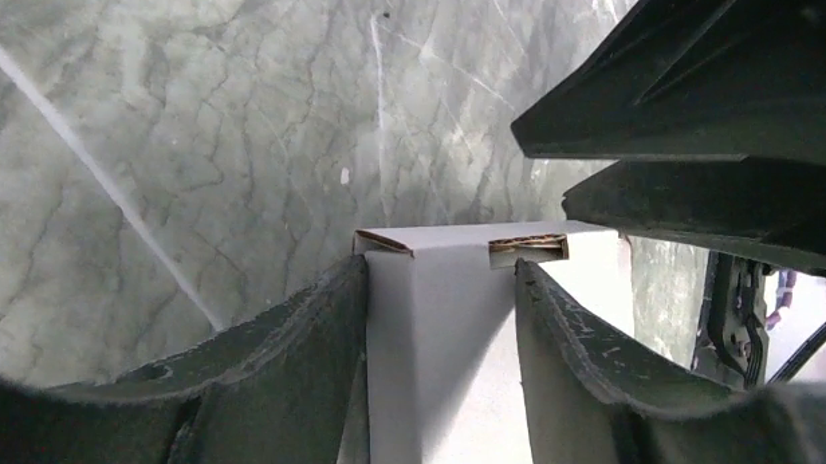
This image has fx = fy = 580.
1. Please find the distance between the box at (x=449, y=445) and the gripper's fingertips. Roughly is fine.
43 mm
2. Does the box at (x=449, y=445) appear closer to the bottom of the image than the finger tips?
yes
